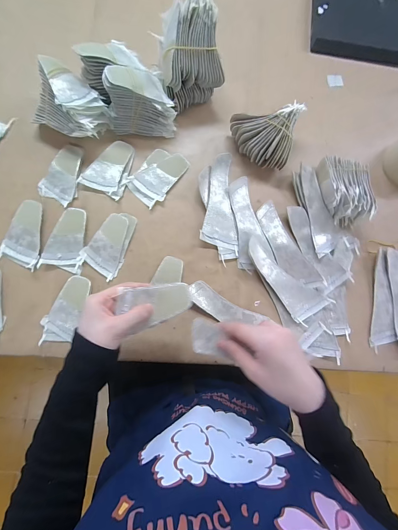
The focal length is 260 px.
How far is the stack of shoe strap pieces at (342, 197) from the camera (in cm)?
44.5
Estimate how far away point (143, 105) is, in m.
0.377
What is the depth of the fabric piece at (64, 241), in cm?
40.8
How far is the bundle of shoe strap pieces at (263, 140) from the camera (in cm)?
44.1
